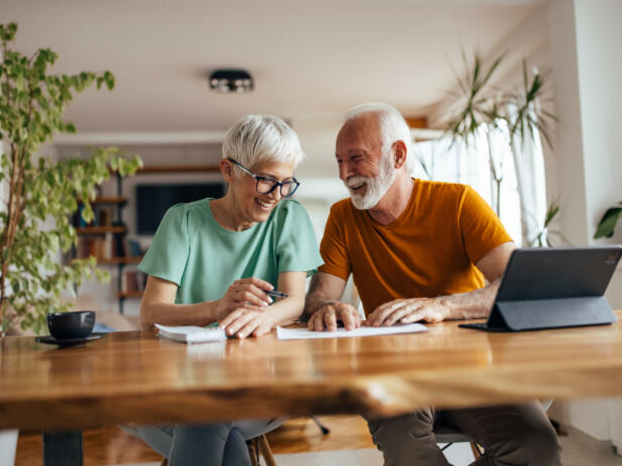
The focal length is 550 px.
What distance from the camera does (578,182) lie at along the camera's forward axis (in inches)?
125

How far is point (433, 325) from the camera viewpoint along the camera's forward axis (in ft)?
4.21

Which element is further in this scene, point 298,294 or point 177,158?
point 177,158

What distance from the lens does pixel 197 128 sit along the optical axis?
279 inches

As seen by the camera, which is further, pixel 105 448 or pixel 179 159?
pixel 179 159

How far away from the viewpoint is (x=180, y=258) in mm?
1586

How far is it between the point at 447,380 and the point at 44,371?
1.97 feet

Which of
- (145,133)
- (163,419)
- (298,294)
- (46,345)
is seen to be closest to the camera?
(163,419)

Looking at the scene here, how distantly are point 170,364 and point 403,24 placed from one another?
3771mm

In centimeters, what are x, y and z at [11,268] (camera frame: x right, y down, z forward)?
(-212, 25, 394)

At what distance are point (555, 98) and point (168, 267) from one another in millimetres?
2838

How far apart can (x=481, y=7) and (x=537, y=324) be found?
3333 millimetres

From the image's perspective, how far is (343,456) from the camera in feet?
9.71

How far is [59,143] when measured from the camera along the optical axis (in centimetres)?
753

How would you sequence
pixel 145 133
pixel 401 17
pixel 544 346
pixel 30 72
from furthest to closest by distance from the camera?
1. pixel 145 133
2. pixel 401 17
3. pixel 30 72
4. pixel 544 346

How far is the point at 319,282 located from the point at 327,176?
18.3 feet

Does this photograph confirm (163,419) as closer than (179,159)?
Yes

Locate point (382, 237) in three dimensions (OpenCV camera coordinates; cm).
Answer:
(25, 2, 193)

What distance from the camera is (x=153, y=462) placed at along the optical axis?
2941 mm

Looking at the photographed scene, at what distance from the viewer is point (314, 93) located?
5695mm

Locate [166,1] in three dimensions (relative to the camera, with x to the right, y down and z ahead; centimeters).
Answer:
(-93, -148, 355)

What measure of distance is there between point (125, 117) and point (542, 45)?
4.54 m

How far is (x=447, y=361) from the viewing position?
0.78 m
